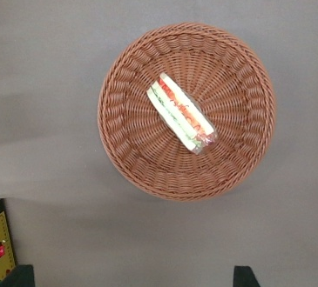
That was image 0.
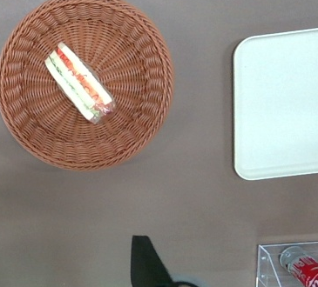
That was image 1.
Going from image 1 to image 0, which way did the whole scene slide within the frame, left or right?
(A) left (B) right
B
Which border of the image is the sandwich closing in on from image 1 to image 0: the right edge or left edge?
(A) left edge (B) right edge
B
